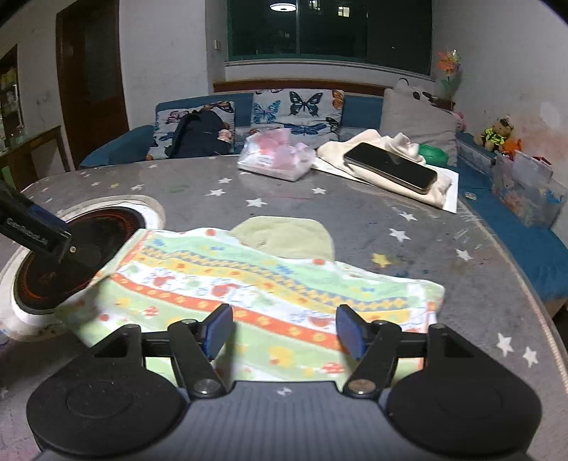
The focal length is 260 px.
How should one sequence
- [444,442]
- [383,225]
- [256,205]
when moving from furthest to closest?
[256,205]
[383,225]
[444,442]

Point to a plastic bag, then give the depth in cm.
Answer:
(277, 155), 41.3 cm

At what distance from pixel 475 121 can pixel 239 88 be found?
1.90m

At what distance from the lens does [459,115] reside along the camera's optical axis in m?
1.60

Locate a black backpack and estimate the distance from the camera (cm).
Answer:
(199, 136), 132.2 cm

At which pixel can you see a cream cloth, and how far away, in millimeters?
[371,175], 411 millimeters

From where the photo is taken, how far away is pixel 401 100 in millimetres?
1480

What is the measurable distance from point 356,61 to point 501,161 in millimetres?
1754

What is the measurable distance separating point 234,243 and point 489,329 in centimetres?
25.6

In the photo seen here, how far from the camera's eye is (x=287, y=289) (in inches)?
7.92

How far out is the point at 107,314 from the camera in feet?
0.56

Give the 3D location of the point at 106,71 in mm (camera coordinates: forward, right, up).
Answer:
(1695, -1709, 1679)

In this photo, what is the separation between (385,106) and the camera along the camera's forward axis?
1518mm

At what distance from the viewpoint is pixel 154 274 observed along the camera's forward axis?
21.9 cm

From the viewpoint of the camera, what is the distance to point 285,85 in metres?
1.83

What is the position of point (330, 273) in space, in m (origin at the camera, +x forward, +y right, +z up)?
(0.216, 0.039, -0.023)

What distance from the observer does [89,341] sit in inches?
6.03

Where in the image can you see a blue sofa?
(515, 219)

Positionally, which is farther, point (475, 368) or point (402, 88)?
point (402, 88)

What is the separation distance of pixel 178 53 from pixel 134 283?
209.4cm

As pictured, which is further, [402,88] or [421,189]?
[402,88]
